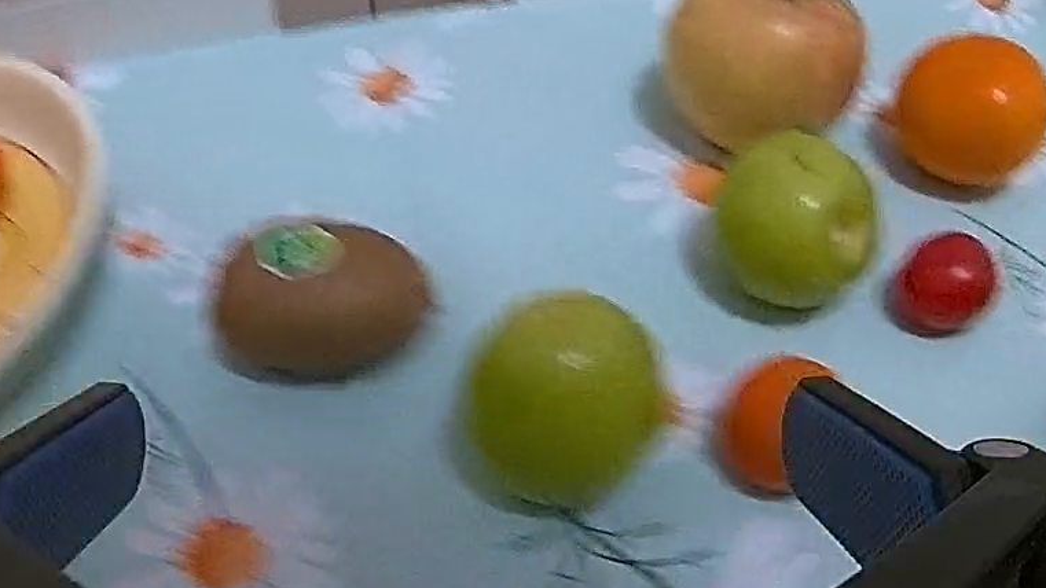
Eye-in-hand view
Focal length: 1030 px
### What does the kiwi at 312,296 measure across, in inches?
About 2.4 in.

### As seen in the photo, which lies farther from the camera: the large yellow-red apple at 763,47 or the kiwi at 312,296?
The large yellow-red apple.

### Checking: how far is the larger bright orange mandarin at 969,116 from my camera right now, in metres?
About 0.323 m.

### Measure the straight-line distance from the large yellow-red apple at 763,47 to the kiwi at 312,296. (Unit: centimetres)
About 16.6 cm.

